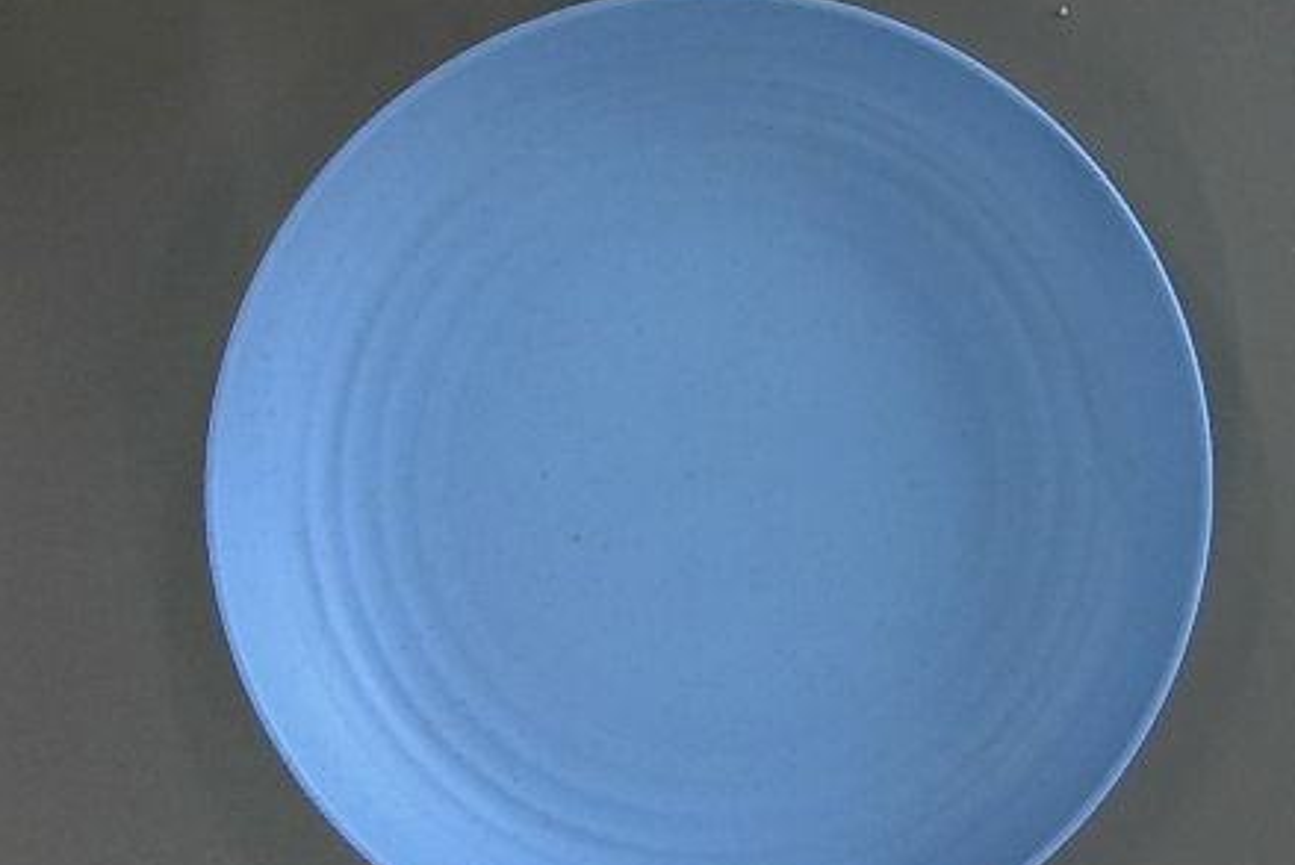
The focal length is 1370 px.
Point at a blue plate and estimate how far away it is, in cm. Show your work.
Position in the image: (712, 488)
Edges: (207, 488), (1210, 488)
Size in pixels = 1210 − 207 = 1003 px
True size ≈ 23.0 cm
Distance from the camera = focal length × true size ÷ size in pixels = 1370 × 23.0 ÷ 1003 = 31.4 cm
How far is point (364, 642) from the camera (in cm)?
32.1
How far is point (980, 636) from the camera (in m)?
0.335
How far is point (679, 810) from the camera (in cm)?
33.0
